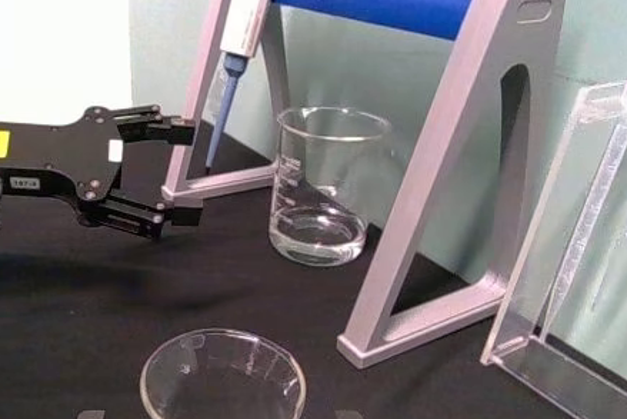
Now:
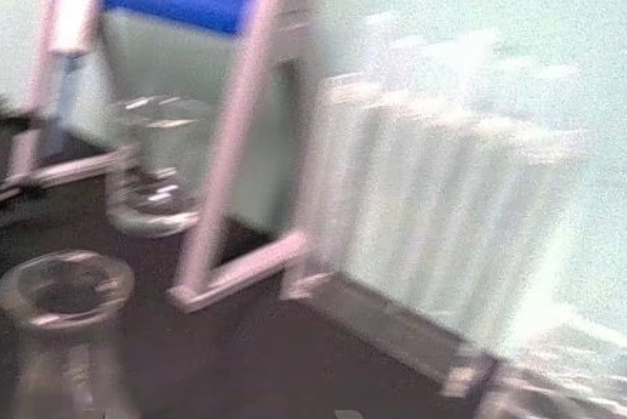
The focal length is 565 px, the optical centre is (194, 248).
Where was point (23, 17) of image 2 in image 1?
[187, 18]
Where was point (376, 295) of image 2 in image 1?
[607, 373]
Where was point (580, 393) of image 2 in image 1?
out of view
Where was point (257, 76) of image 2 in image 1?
[479, 84]
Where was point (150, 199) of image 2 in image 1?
[314, 224]
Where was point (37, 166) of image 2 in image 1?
[190, 176]
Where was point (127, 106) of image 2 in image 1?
[295, 115]
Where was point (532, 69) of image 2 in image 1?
out of view
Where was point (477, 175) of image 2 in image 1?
out of view
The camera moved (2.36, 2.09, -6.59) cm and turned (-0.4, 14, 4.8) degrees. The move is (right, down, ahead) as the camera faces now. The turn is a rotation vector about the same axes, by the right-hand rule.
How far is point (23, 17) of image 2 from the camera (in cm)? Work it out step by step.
Match in image 1: (187, 18)
Lens distortion: small
Without the rotation = (187, 18) rotated by (0.4, -14, -4.8) degrees = (25, 12)
Disparity in y = 12 − 17 = -5 px, too small to triangulate
Depth by eye ≈ 86.9 cm
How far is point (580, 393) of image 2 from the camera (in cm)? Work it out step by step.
Match in image 1: out of view, so can't triangulate
Depth by eye ≈ 38.4 cm
